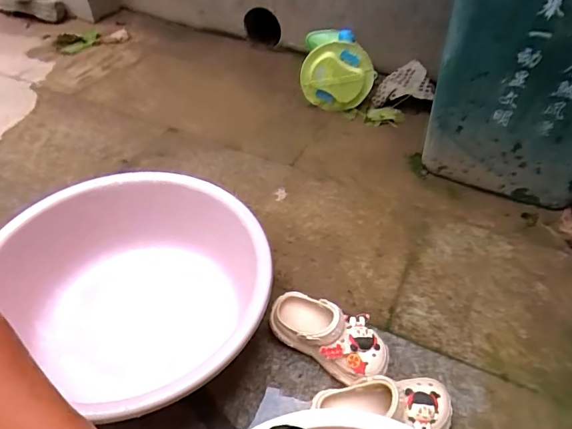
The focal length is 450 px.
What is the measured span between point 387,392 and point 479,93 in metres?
0.517

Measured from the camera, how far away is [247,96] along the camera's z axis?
121.7 cm

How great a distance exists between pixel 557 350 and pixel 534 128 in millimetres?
358

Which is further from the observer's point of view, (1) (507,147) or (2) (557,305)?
(1) (507,147)

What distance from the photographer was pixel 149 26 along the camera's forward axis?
4.635 ft

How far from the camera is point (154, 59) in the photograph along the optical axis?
1.198m

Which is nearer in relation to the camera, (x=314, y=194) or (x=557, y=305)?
(x=557, y=305)

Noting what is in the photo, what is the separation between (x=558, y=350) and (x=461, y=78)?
1.490 ft

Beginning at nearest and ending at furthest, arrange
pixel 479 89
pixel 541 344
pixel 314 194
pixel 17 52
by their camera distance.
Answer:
pixel 541 344 < pixel 479 89 < pixel 314 194 < pixel 17 52

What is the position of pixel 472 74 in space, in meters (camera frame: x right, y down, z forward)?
(0.311, -0.234, 0.751)

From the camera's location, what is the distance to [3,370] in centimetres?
28.0

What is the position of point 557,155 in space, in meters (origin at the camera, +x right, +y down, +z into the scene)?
(0.464, -0.101, 0.768)

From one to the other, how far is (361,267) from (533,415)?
1.031 feet

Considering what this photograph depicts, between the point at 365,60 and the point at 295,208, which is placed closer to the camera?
the point at 295,208

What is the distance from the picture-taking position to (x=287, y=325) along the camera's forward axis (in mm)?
633

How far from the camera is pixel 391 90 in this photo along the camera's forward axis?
3.521 feet

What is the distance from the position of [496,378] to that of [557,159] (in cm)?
39.6

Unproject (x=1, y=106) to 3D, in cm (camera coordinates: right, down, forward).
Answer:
(-66.1, -25.0, 104.5)

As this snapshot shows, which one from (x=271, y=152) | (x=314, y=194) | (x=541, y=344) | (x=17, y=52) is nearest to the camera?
(x=541, y=344)

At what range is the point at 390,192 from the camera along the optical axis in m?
0.908

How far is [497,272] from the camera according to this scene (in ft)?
2.495

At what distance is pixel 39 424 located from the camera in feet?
0.911

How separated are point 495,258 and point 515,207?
135 mm
